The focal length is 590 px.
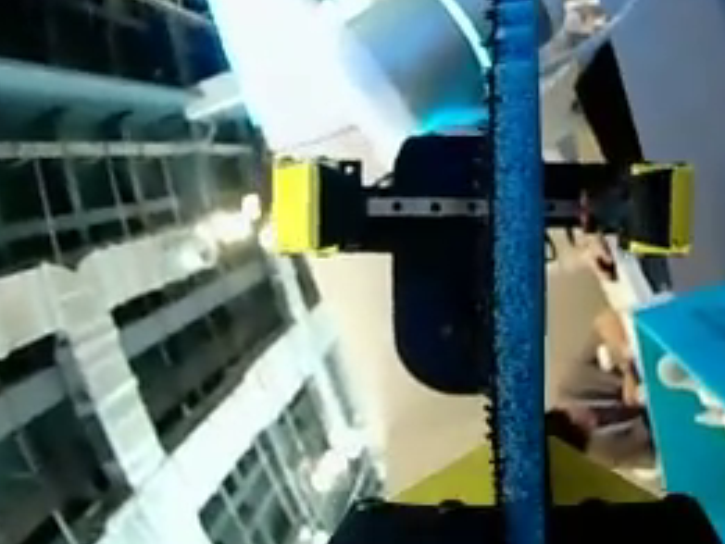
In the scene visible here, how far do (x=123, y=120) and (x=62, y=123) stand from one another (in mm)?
865

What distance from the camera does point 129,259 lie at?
602.6cm

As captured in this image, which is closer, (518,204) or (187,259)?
(518,204)

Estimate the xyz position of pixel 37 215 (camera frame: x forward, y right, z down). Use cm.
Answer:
(534.2, -338.3, -46.8)

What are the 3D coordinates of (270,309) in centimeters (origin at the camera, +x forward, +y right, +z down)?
(788.9, -125.1, 50.9)

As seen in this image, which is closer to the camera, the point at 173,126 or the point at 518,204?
the point at 518,204

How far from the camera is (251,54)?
1989 mm

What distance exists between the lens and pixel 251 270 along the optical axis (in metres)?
7.727

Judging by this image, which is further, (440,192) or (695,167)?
(695,167)

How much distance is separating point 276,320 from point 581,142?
6443 mm

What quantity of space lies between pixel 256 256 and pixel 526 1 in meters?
7.832

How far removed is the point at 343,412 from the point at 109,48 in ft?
17.919

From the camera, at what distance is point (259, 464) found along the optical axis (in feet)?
22.700

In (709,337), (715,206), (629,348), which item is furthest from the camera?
(629,348)

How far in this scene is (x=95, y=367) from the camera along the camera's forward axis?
5.409 meters

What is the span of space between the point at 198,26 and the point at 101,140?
2.091m

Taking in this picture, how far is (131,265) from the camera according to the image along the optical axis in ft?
19.860

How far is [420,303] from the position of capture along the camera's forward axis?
0.815 ft

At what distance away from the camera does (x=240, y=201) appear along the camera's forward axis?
25.254 ft

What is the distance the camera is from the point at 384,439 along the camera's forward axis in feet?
9.113

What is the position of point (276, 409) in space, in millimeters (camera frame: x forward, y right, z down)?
(7171, -1125, 1692)

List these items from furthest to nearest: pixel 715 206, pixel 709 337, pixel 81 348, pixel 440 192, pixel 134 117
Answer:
pixel 134 117, pixel 81 348, pixel 715 206, pixel 709 337, pixel 440 192

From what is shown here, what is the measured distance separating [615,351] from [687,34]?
1.477m
